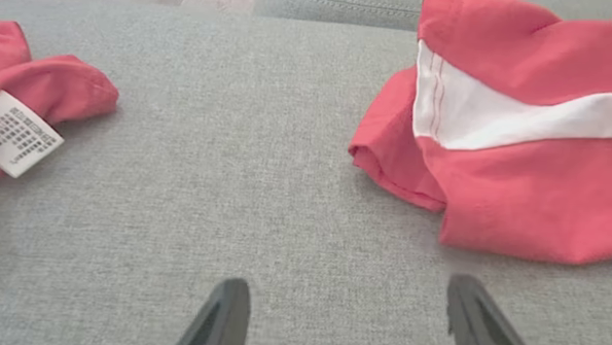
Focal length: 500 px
Taking 0.35m as the threshold, is the spot at pixel (358, 205) beyond it from the camera?

No

Checking: how far is the spot at pixel (267, 285) from my camera right now?

Roughly 0.177m

How far back from the lens is the spot at pixel (563, 141)?

Roughly 0.211m

